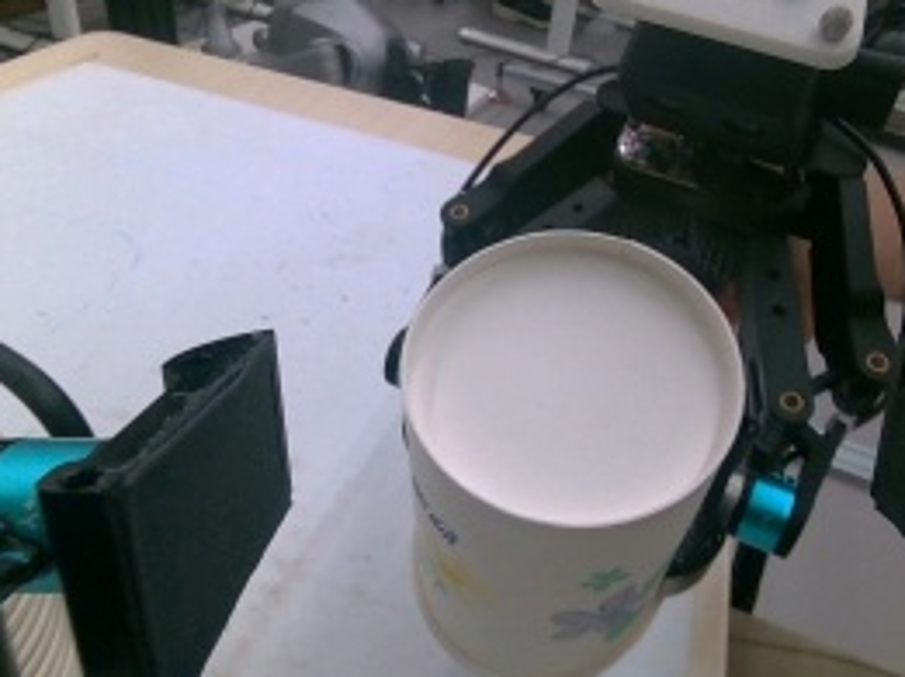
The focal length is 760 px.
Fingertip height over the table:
0.160 meters.
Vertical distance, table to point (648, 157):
0.161 meters.
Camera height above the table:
0.236 meters.
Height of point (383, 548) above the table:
0.000 meters.
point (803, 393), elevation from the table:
0.135 meters.
